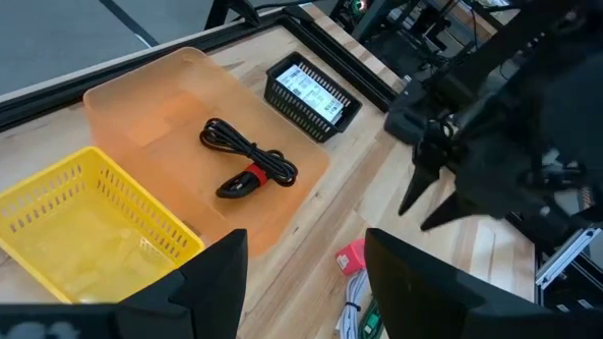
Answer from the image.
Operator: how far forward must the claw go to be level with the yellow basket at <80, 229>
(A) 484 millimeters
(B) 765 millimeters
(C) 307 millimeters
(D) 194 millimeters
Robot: (D) 194 millimeters
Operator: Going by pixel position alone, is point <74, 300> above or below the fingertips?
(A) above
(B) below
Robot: (B) below
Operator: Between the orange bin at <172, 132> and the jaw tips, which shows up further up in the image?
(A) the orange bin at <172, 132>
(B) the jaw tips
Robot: (A) the orange bin at <172, 132>
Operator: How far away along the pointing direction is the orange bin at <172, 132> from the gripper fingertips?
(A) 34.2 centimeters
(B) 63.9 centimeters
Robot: (A) 34.2 centimeters
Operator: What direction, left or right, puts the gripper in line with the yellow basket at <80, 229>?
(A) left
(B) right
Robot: (A) left
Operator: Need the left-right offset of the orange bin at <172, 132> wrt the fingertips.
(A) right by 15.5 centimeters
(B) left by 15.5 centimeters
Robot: (B) left by 15.5 centimeters
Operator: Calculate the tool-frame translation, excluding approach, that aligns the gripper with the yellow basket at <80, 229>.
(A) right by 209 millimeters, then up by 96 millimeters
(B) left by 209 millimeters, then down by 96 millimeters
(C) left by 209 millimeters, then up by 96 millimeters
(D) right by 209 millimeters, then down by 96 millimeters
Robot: (B) left by 209 millimeters, then down by 96 millimeters
